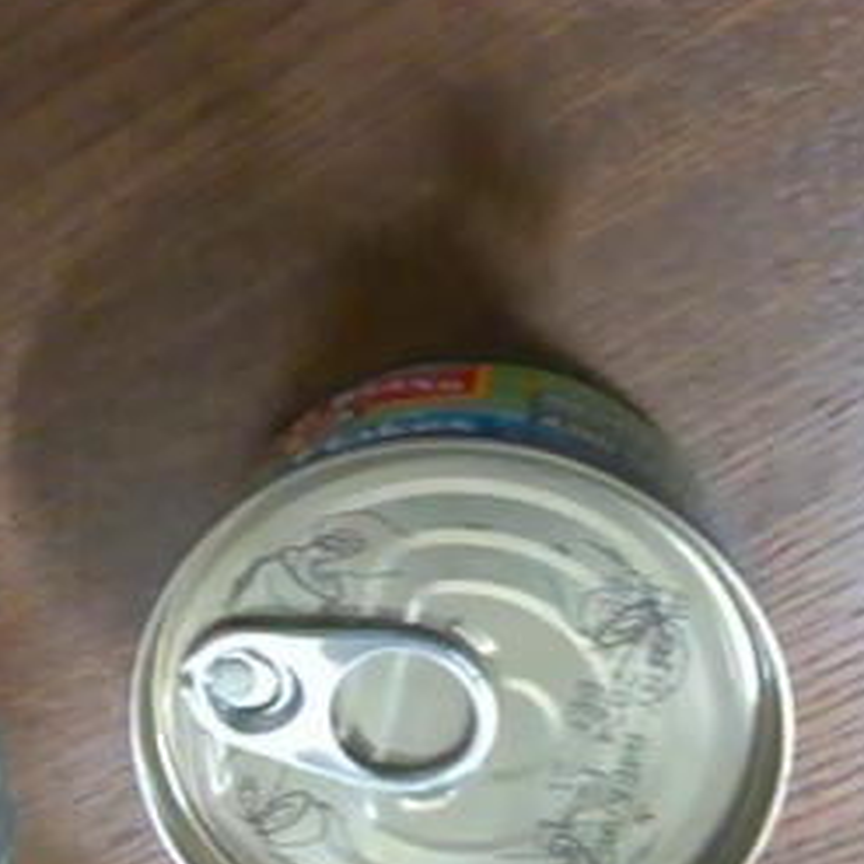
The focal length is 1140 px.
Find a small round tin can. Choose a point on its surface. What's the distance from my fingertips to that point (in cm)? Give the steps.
Where the fingertips would meet: pixel (536, 769), depth ≈ 9.5 cm
Small round tin can: pixel (459, 694), depth ≈ 13.3 cm
Forward = object depth − fingertip depth = 13.3 − 9.5 = 3.8 cm
Right of the fingertips ≈ -0.9 cm
Down from the fingertips ≈ 0.5 cm
Distance = √(forward² + right² + down²) = √(3.8² + (-0.9)² + 0.5²) = 3.9 cm
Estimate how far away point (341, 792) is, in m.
0.137
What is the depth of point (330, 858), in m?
0.140
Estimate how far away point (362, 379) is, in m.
0.154
